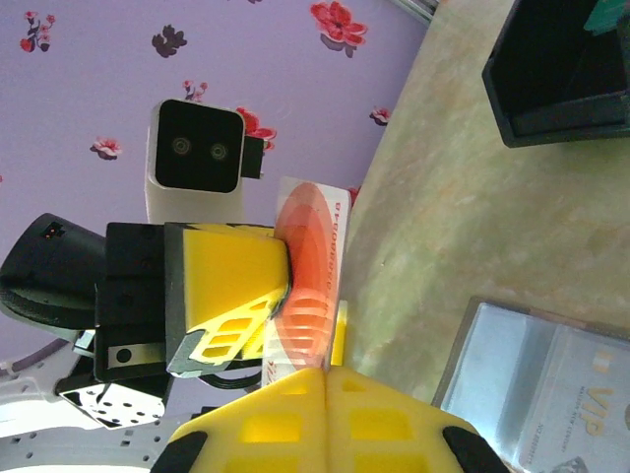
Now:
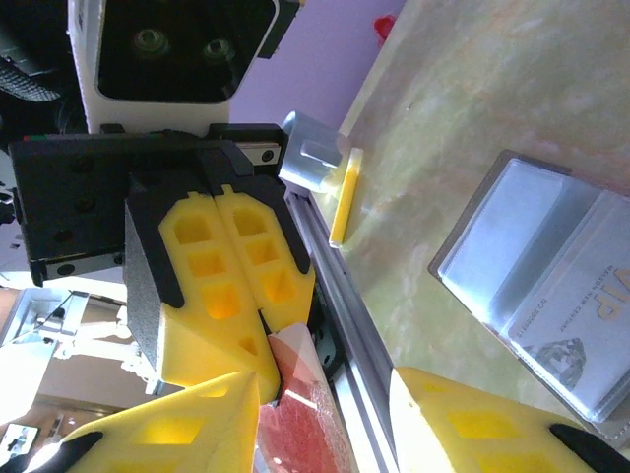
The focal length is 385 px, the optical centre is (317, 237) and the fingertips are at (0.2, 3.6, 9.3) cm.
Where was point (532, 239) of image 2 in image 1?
[515, 371]
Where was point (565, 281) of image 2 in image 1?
[552, 405]
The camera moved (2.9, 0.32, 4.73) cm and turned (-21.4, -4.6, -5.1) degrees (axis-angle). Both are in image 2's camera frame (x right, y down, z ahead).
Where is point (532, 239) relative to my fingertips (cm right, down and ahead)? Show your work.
Same point in image 1: (515, 371)
Lens distortion: small
Without the rotation = (515, 371) rotated by (21.4, 4.6, 5.1) degrees = (535, 242)
Shift in x = 535 - 532 = 3 px, too small to triangulate
Depth by eye: about 21.9 cm
Right of the camera = (x - centre x) * depth / focal length = (532 - 317) * 21.9 / 385 = 12.2 cm
Down from the camera = (y - centre y) * depth / focal length = (239 - 237) * 21.9 / 385 = 0.1 cm
From the fingertips = (right, down, depth) - fingertips = (12.2, 0.1, 21.9) - (0.2, 3.6, 9.3) = (12.0, -3.5, 12.6) cm
Between the fingers? no
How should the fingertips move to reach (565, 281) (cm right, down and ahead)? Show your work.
Same point in image 1: (552, 405)
Lens distortion: small
Without the rotation = (552, 405) rotated by (21.4, 4.6, 5.1) degrees = (562, 276)
Shift in y = 276 - 281 = -5 px, too small to triangulate
Depth by eye: about 19.4 cm
Right of the camera: about 12.7 cm
Down from the camera: about 2.2 cm
From the fingertips = (right, down, depth) - fingertips = (12.7, 2.2, 19.4) - (0.2, 3.6, 9.3) = (12.5, -1.4, 10.1) cm
Between the fingers? no
